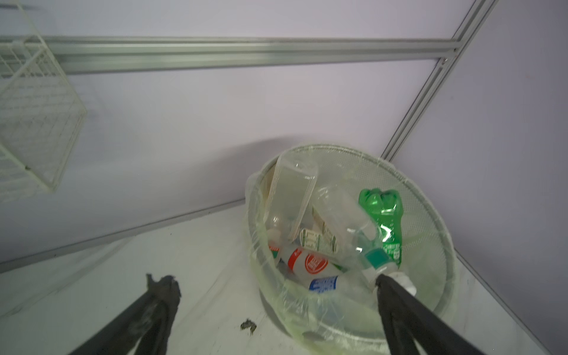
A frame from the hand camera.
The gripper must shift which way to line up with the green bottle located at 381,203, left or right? For the green bottle located at 381,203, it's right.
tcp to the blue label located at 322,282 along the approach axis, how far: It's 135 mm.
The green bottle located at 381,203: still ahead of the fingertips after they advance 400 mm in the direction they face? nope
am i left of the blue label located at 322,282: yep
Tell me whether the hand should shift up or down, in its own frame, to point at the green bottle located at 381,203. You'd move down.
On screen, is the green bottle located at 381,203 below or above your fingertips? The green bottle located at 381,203 appears above the fingertips in the photo.
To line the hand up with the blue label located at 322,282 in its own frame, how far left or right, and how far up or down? Shift 64 mm right and 182 mm down.
